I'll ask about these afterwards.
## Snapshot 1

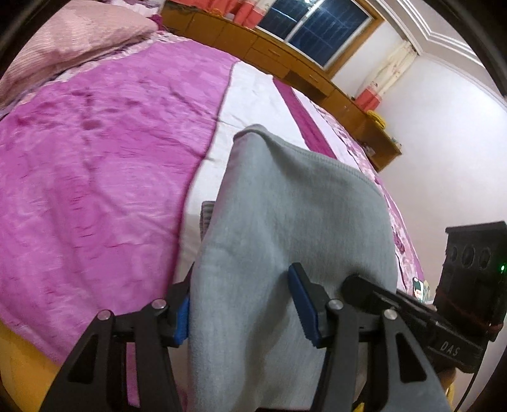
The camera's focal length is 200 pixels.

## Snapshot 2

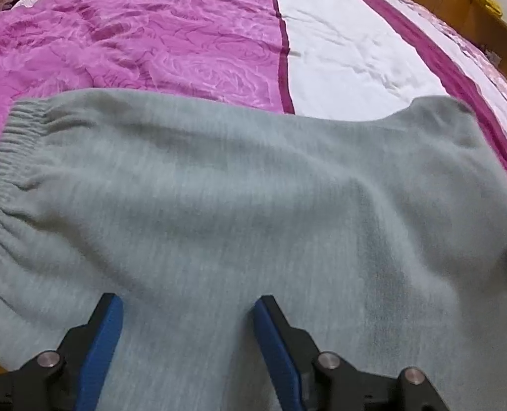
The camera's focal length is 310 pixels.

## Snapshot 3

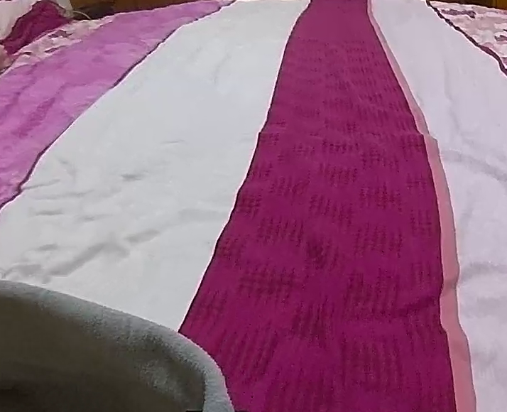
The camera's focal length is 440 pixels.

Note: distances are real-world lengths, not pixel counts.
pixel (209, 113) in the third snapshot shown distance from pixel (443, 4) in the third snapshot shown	1122 millimeters
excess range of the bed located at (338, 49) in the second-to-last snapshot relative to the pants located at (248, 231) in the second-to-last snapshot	232 millimeters
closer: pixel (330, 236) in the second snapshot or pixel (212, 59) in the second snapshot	pixel (330, 236) in the second snapshot
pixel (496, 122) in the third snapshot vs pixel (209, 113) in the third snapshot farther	pixel (209, 113) in the third snapshot
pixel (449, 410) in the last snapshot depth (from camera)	203 millimeters
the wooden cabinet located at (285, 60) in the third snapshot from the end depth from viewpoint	1646 millimeters
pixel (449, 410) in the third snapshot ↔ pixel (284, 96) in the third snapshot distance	452 millimeters
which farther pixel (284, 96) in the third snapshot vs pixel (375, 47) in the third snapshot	pixel (375, 47) in the third snapshot
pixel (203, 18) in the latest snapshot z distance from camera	1128 millimeters
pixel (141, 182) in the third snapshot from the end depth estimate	201 millimeters
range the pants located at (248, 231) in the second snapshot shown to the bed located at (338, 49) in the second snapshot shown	344 millimeters
